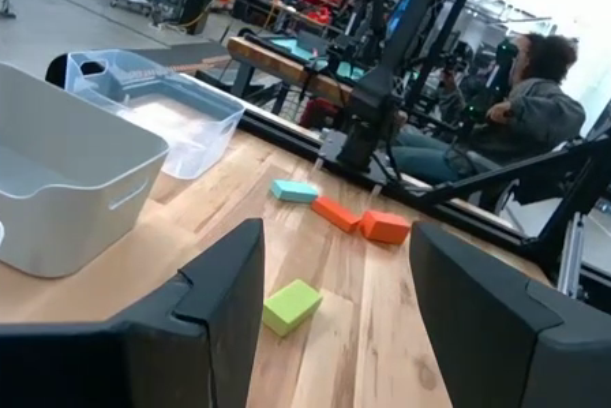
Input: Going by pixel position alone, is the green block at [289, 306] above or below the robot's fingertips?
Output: below
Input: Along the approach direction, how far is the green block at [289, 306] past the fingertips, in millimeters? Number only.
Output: 200
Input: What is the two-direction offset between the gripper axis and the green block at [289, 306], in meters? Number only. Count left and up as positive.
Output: (+0.027, -0.172)
